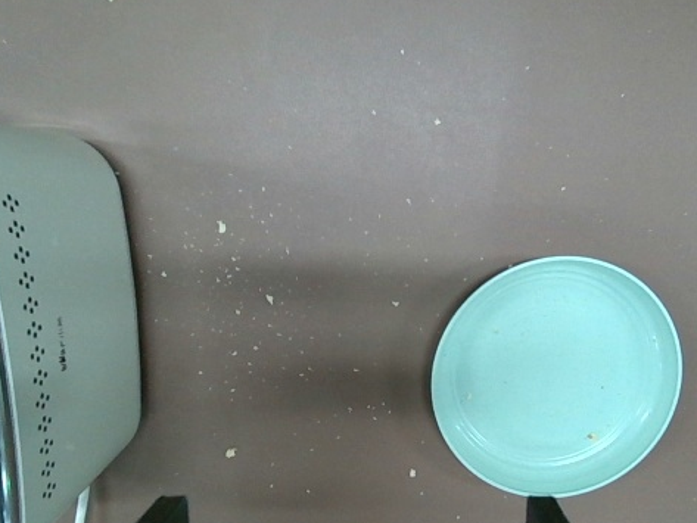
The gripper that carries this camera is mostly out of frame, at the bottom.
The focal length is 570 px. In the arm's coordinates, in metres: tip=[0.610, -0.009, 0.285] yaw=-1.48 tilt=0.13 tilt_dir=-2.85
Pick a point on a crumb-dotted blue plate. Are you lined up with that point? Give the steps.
Crumb-dotted blue plate: at (556, 385)
Spot straight below the gripper: (372, 292)
Error right in the image ≈ 0.148 m
Error up in the image ≈ -0.082 m
Image right, in the arm's axes = (cos(yaw), sin(yaw)) = (cos(-1.48), sin(-1.48)) = (0.091, -0.996)
Image up, in the arm's axes = (-sin(yaw), cos(yaw)) = (0.996, 0.091)
Move = error right * image right + error up * image up = 0.148 * (0.091, -0.996) + (-0.082) * (0.996, 0.091) = (-0.068, -0.155) m
Goal = tip + move = (0.610, -0.009) + (-0.068, -0.155) = (0.542, -0.164) m
Length of the move = sqrt((-0.068)^2 + (-0.155)^2) = 0.169 m
Lined up (within 0.02 m)? 0.169 >= 0.02, so no
